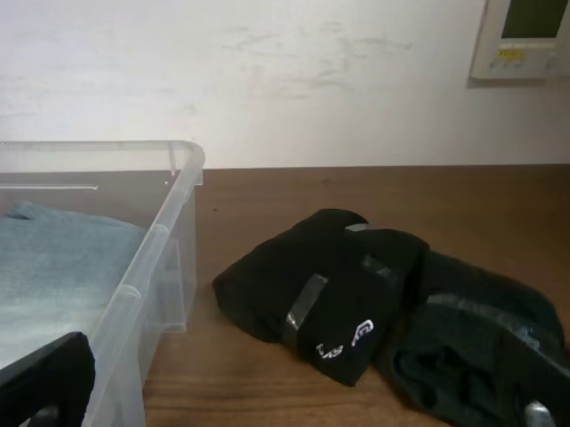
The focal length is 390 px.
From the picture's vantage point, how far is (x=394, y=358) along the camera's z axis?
0.275 meters

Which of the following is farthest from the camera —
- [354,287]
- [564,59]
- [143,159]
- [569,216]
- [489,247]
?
[564,59]

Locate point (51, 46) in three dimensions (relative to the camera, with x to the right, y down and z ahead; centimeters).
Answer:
(-31.9, -22.8, 51.4)

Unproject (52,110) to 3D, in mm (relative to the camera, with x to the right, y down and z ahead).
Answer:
(-343, -152, 556)

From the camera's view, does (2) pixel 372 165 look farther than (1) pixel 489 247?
Yes

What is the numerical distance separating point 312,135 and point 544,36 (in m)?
0.350

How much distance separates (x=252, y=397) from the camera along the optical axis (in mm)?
270

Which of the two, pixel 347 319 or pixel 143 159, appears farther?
pixel 143 159

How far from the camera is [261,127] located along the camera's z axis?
1.948ft

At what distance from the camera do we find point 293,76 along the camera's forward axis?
55.9cm

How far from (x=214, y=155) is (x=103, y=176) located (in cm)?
28.7

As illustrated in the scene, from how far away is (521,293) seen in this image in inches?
12.91

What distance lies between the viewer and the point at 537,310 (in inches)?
12.30

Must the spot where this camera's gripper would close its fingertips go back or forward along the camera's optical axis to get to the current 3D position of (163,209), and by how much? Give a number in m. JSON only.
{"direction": "forward", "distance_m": 0.149}

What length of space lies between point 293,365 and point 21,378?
249 millimetres

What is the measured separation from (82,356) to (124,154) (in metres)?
0.274

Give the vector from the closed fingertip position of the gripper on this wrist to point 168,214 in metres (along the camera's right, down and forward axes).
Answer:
(-0.070, -0.034, 0.144)

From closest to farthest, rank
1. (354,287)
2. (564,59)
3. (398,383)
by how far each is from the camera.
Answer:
(398,383)
(354,287)
(564,59)

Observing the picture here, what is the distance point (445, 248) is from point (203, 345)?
0.944 feet

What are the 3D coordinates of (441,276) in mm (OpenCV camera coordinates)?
(135, 55, 336)

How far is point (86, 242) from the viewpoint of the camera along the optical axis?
0.313m

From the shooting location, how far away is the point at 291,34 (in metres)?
0.530

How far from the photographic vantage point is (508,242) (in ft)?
1.485

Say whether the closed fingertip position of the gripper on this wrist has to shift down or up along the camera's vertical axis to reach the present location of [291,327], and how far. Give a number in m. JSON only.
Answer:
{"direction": "down", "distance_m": 0.050}

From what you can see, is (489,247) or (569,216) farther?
(569,216)

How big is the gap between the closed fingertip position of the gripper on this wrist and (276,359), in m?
0.219

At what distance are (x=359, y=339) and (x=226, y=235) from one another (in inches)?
8.92
